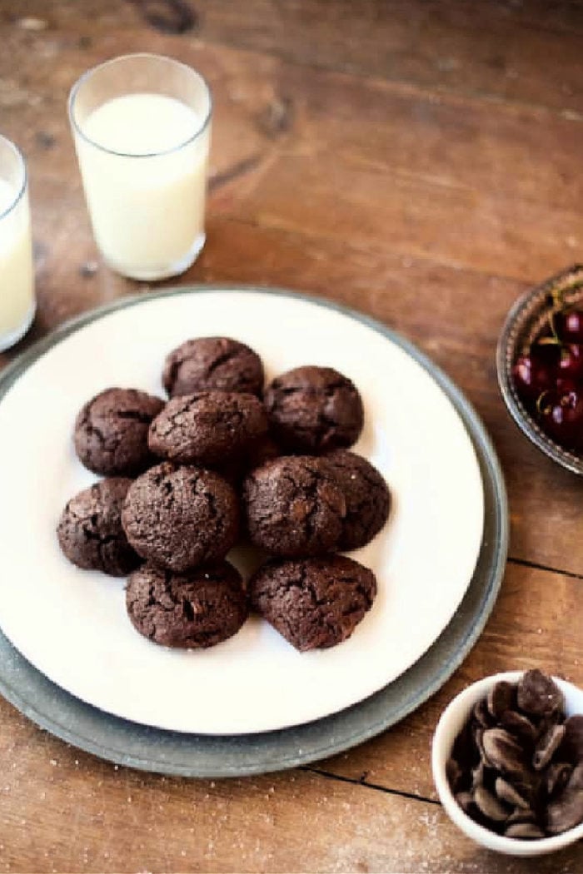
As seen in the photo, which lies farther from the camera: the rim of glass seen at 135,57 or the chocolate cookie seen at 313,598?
The more distant is the rim of glass.

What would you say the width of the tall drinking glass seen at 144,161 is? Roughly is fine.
7 cm, roughly.

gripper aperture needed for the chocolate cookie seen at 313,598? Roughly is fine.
About 6 cm.

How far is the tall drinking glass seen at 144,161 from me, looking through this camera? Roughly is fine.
Depth: 89 cm.

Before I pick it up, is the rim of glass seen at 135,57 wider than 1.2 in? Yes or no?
yes

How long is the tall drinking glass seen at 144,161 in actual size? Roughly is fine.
Probably 12 cm.

